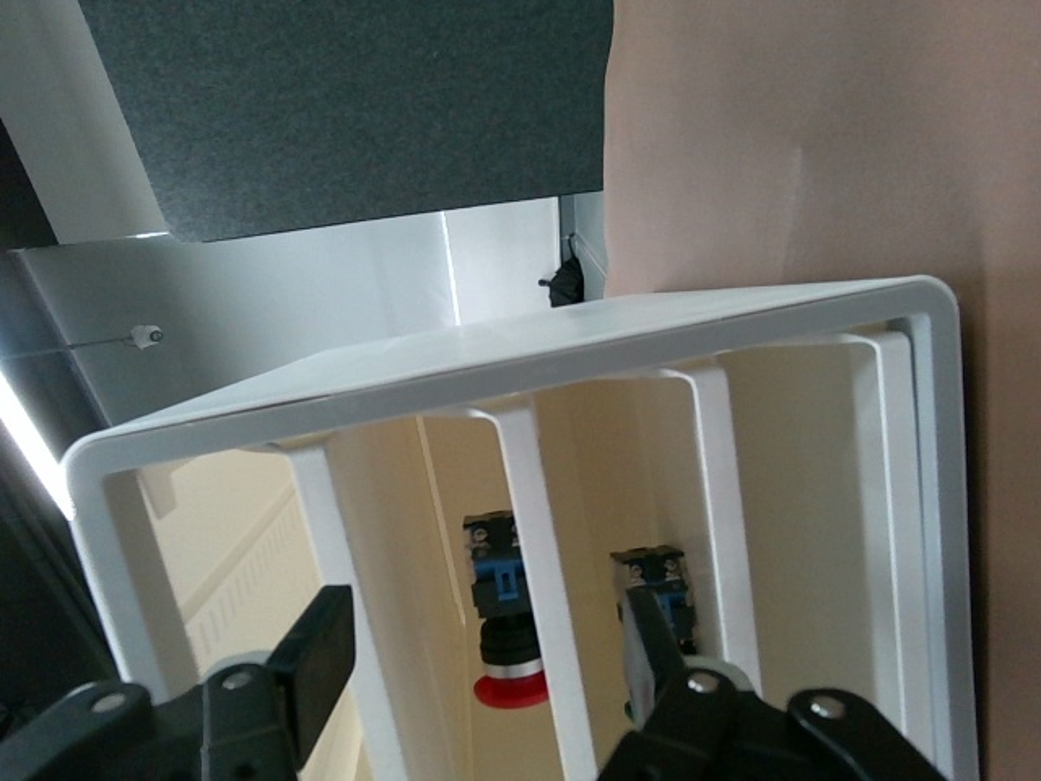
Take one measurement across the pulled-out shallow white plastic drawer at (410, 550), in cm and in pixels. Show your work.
True size ≈ 29.6 cm
Endpoints: (84, 564), (965, 527)
Size in pixels = √((965 - 84)² + (564 - 527)²) = 882 px
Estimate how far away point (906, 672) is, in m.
0.243
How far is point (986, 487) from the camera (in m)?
0.221
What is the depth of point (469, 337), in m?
0.328
